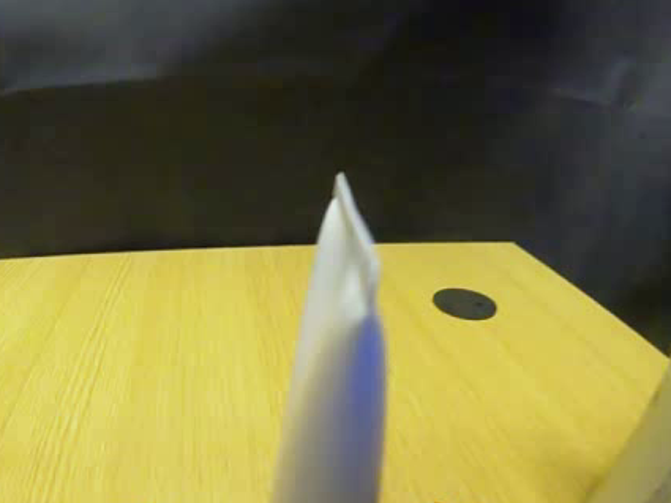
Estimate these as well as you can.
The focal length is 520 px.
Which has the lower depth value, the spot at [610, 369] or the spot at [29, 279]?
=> spot at [610, 369]
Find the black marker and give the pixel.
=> No black marker visible.
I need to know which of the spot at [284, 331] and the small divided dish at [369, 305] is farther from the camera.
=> Not in this picture.
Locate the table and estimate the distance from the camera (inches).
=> [119, 366], 10.3 inches
